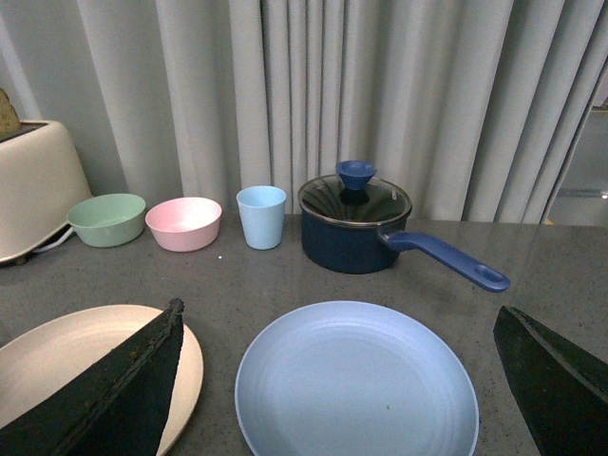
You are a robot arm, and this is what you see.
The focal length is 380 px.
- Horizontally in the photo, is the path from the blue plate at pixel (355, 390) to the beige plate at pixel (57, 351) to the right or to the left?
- left
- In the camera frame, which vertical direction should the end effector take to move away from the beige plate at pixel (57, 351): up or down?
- up
